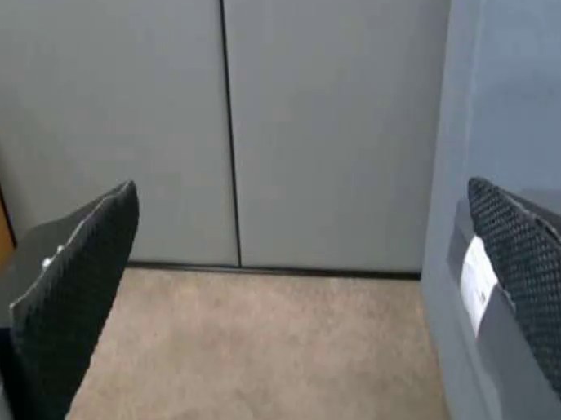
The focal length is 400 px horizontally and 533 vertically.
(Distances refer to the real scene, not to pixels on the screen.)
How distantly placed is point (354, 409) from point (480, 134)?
14.88 inches

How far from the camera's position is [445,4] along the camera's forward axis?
2.148 ft

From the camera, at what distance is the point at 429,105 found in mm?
720

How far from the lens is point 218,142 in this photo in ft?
2.592

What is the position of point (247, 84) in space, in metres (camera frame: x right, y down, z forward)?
(-0.062, -0.178, 0.739)

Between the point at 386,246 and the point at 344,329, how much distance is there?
164 millimetres

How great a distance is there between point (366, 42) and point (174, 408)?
57.4cm

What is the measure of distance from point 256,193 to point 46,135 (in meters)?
0.450

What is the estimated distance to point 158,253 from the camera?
907 mm

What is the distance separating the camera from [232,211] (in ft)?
2.777

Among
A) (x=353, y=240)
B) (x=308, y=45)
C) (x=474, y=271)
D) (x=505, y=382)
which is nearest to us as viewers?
(x=505, y=382)

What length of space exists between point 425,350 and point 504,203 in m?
0.701

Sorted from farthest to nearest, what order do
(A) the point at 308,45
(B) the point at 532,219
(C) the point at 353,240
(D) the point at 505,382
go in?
(C) the point at 353,240, (A) the point at 308,45, (D) the point at 505,382, (B) the point at 532,219

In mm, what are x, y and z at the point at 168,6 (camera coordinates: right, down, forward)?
(-201, -276, 698)

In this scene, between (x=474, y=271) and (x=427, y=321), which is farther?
(x=427, y=321)

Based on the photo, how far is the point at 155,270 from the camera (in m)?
0.918

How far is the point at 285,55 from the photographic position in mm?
712

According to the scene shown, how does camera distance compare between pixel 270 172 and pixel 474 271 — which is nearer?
pixel 474 271

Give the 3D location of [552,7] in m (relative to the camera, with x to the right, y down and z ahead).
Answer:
(0.352, -0.197, 0.508)

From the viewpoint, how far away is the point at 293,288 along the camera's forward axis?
867 millimetres

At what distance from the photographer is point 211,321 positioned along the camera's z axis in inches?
31.64

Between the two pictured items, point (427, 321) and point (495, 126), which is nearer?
point (495, 126)

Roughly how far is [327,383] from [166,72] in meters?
0.520
